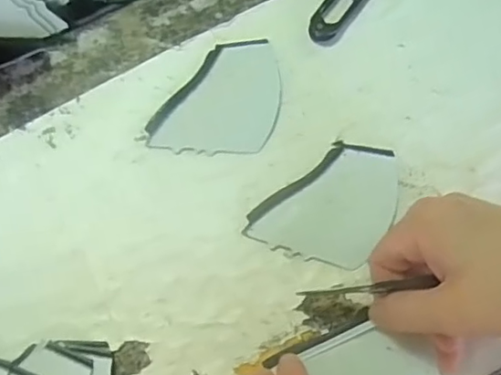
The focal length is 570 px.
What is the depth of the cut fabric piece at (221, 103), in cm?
34.9
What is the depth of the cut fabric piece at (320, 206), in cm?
33.1
